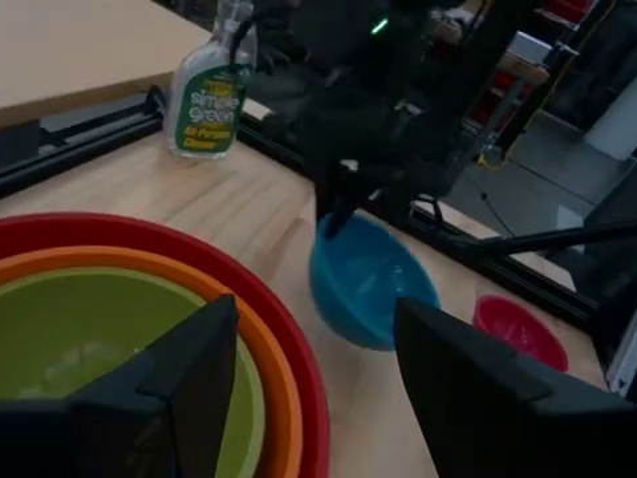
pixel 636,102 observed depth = 195.4 inches
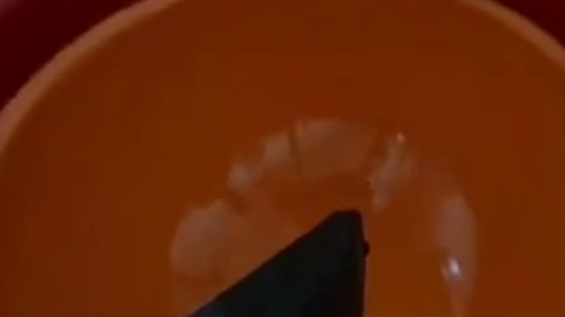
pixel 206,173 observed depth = 11.5 inches
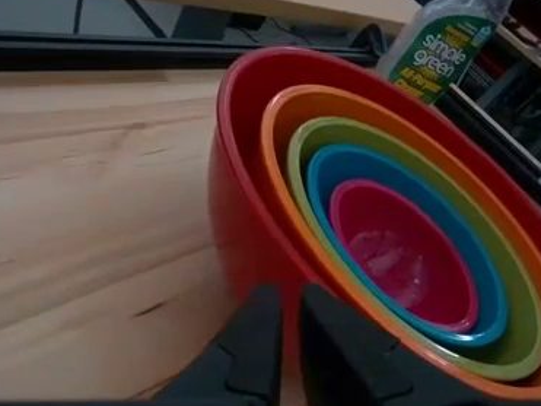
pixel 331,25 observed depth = 28.5 inches
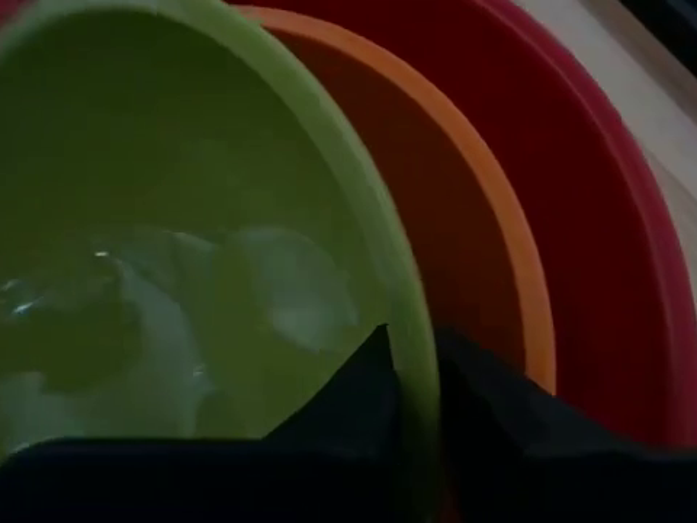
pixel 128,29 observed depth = 5.1 inches
